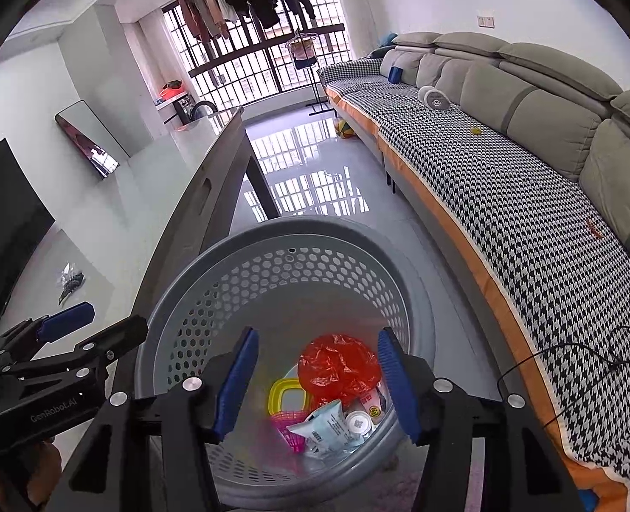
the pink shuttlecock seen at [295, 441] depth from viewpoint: 310 mm.
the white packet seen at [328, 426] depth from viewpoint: 262 mm.
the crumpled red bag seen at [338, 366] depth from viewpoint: 311 mm.
